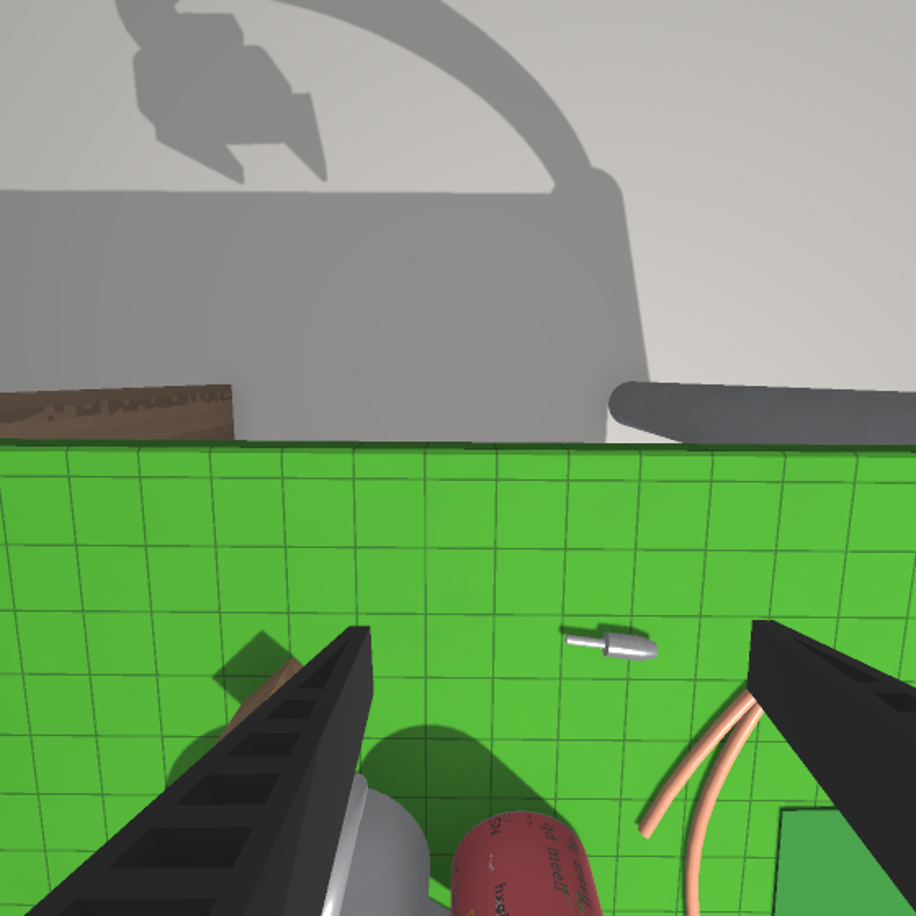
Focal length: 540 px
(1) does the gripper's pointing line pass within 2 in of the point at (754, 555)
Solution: no
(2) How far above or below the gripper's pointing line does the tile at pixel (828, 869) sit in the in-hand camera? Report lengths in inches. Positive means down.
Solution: +6.8
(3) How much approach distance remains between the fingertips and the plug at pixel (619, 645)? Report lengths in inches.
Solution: 4.0
